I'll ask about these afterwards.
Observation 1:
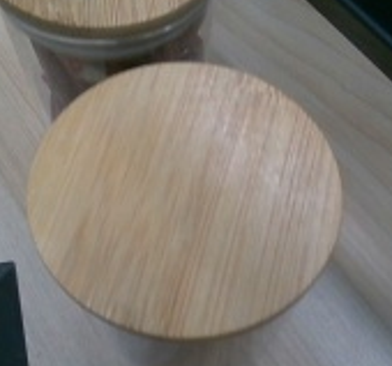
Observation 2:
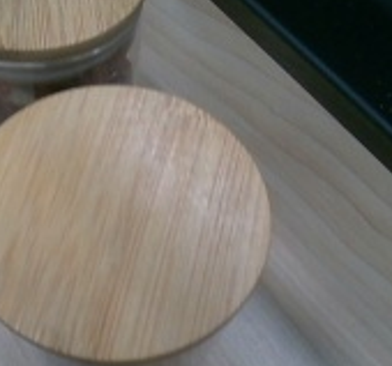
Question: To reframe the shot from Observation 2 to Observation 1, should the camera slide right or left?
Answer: Left

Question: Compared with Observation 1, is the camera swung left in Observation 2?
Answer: No

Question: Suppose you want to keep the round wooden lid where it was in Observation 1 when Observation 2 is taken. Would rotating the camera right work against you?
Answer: Yes

